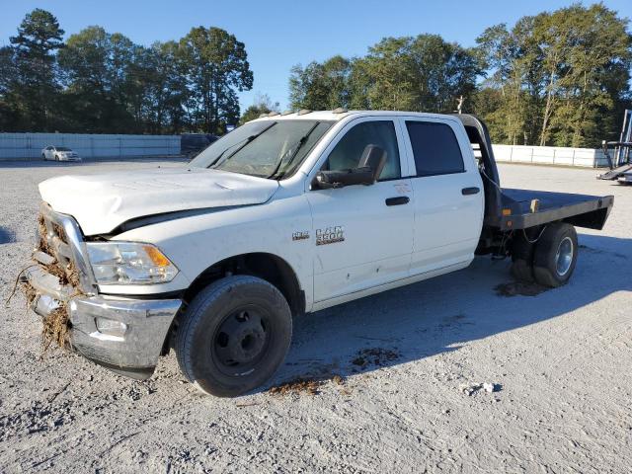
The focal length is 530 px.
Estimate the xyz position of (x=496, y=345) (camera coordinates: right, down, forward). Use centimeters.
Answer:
(159, 95, 469)

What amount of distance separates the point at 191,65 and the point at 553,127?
1781 inches

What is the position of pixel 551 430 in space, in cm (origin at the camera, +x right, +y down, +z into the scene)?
(149, 122, 336)

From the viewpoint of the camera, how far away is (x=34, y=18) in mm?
56656

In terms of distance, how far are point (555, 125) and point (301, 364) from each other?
62002mm

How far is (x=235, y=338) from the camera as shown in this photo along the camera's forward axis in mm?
3623

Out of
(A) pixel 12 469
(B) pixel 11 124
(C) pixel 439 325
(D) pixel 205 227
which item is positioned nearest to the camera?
(A) pixel 12 469

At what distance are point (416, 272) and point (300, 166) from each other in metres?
1.61

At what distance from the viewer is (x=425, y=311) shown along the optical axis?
18.3 feet

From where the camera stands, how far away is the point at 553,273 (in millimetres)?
6355

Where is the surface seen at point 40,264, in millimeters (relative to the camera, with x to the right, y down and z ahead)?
(-2069, 204, 4004)

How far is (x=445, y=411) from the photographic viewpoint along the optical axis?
356 cm

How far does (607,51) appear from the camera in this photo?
2110 inches

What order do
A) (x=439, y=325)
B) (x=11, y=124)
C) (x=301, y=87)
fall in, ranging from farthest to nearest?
(x=301, y=87) > (x=11, y=124) > (x=439, y=325)

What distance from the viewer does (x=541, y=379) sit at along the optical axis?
13.3 feet

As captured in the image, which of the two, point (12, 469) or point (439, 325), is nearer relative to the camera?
point (12, 469)

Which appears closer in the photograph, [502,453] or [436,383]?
[502,453]

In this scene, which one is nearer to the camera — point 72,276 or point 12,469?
point 12,469

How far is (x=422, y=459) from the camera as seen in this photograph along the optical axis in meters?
3.03

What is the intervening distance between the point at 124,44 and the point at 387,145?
66317 millimetres

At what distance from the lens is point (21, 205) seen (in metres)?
12.7

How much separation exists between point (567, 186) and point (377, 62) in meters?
46.3

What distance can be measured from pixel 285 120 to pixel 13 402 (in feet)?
10.2
